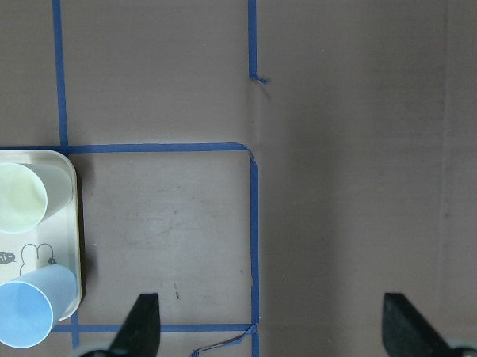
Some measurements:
Q: Do we move right or left to line up with the tray at pixel <51, 244>? Answer in JSON.
A: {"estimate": "left"}
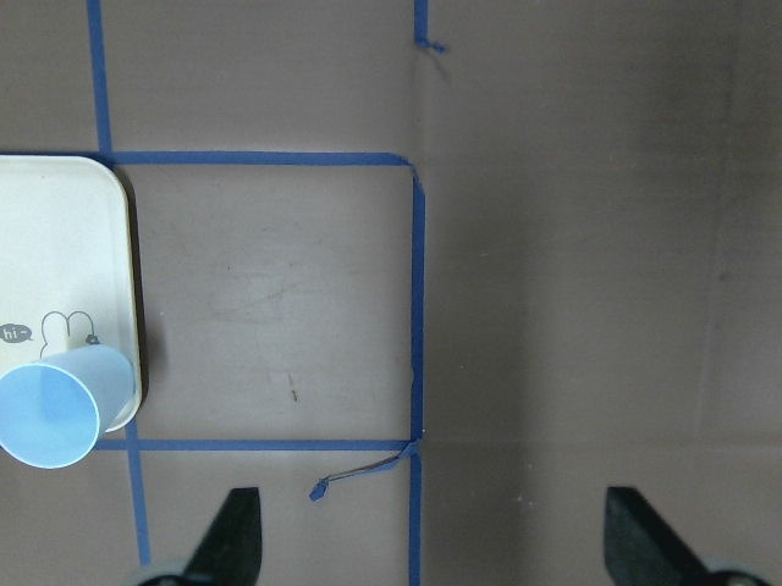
Q: Do we move right or left to line up with the cup at pixel <61, 402>? Answer in JSON.
A: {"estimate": "left"}
